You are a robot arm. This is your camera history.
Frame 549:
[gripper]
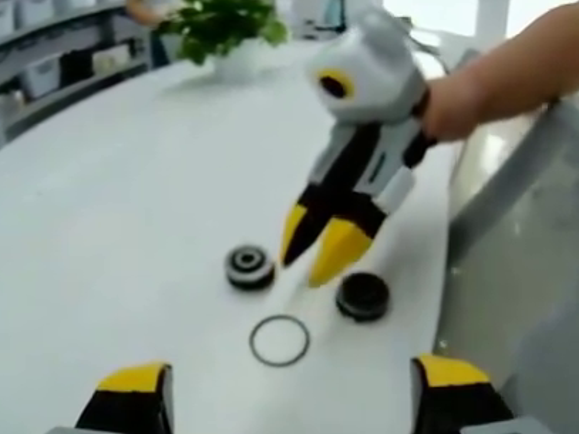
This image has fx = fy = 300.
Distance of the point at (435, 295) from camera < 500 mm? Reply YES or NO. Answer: YES.
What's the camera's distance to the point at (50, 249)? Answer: Roughly 286 mm.
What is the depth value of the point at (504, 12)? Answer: Somewhere near 3097 mm.
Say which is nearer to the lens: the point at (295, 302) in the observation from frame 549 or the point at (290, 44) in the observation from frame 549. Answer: The point at (295, 302) in the observation from frame 549 is in front.
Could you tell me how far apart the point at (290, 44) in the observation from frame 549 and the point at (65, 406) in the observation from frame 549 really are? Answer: roughly 1766 mm
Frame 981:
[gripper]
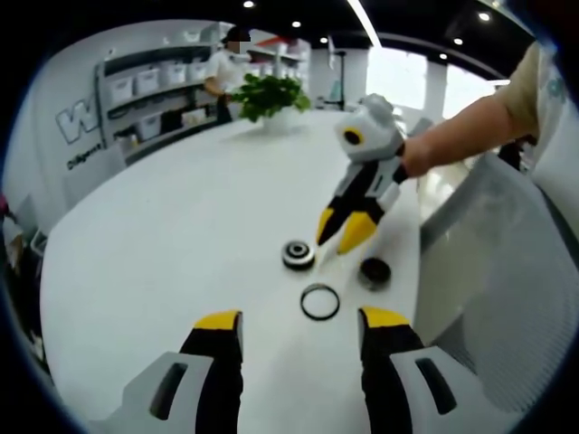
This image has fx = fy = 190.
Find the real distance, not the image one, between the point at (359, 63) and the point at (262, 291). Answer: It's about 5404 mm.
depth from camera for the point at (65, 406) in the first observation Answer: Around 152 mm.
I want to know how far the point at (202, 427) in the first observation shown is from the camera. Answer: Roughly 159 mm from the viewpoint.
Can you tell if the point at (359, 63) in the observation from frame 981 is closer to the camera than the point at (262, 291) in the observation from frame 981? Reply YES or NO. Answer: NO.
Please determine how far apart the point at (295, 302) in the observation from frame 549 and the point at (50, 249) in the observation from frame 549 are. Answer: ~305 mm
